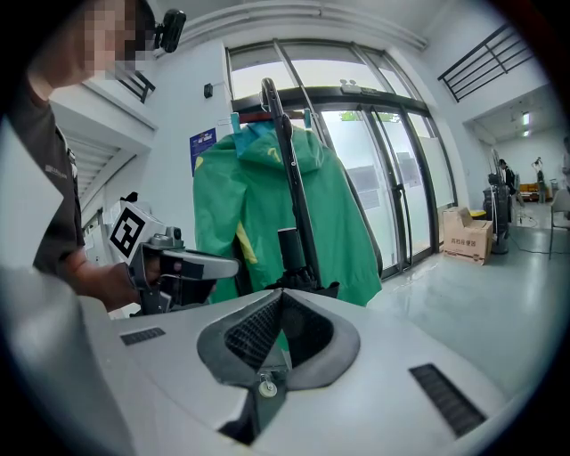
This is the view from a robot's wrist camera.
[request] how far apart the point at 319,106 and the point at 209,150
Measure in centimetres. Tell me briefly.
[reply] Just about 191.2 centimetres.
[request] In this picture, how far from the camera is the point at 185,171? Measure in centimetres. Tell me briefly.
[reply] 112.0 centimetres.
[request] Identify whichever of the point at 362,177 and the point at 362,272 lies farther from the camera. Tell me briefly.
[reply] My answer is the point at 362,177.
[request] Let me know the depth of the point at 209,150. Measure in centimetres. Tell me briefly.
[reply] Estimated at 32.6 centimetres.
[request] checking depth order, the point at 319,106 or the point at 228,161 nearer the camera? Tell me briefly.
[reply] The point at 228,161 is nearer the lens.
[request] Range to the point at 397,263? Measure in centimetres. Tell me briefly.
[reply] That's 162.2 centimetres.
